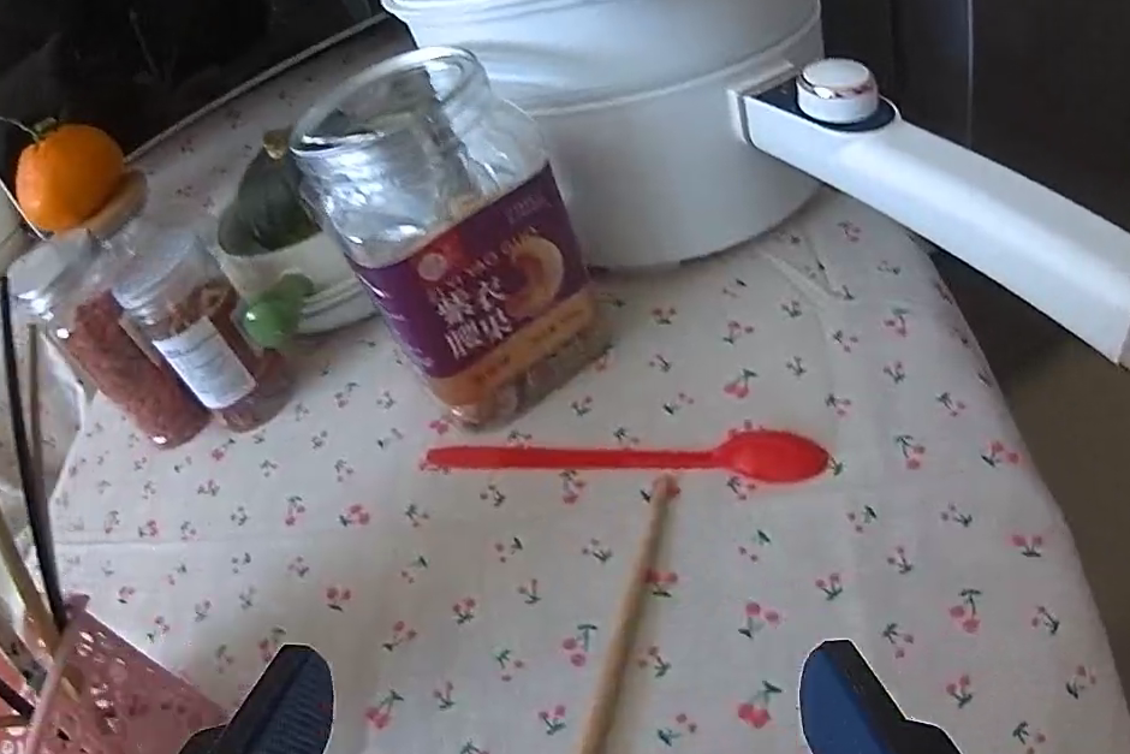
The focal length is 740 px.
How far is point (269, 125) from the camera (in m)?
0.553
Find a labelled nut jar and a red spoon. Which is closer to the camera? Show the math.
Labelled nut jar: at (463, 237), depth ≈ 28.8 cm
Red spoon: at (624, 457), depth ≈ 33.3 cm
Comparison: 28.8 < 33.3
Answer: labelled nut jar
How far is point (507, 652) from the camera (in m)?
0.290
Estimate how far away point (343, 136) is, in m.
0.275
